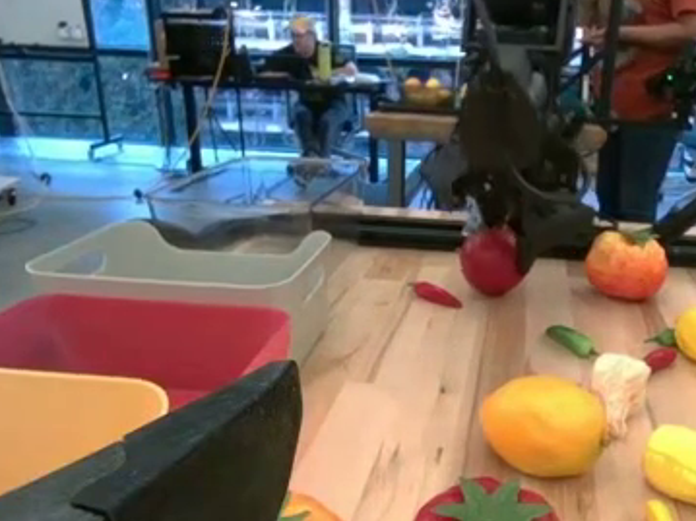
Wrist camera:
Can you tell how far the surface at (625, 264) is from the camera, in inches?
22.4 inches

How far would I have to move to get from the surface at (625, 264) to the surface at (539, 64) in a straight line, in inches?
8.8 inches

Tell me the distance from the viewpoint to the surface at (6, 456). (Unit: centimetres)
34.4 centimetres

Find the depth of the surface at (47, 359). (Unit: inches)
18.5 inches

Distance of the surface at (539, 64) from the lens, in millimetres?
456 millimetres

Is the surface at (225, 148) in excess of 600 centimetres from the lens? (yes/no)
no

